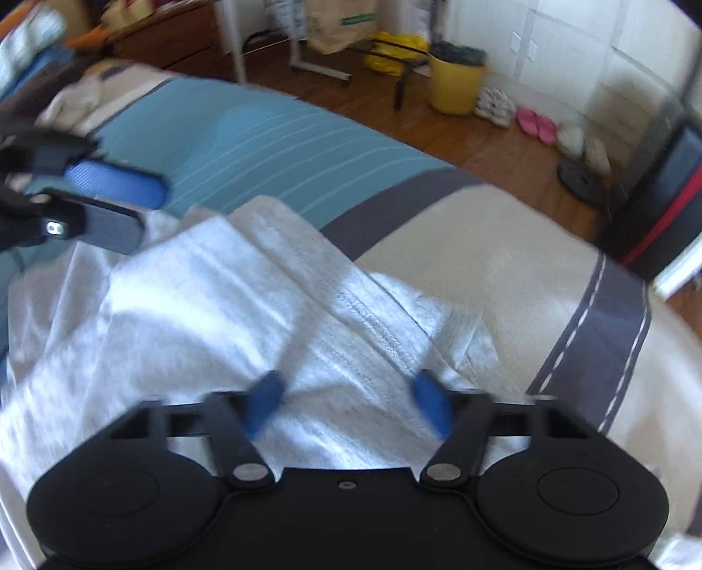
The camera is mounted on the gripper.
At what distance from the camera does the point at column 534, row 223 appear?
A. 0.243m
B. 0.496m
A
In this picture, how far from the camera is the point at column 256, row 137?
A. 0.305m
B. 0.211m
A
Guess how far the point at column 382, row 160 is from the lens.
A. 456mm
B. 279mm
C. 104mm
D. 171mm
B
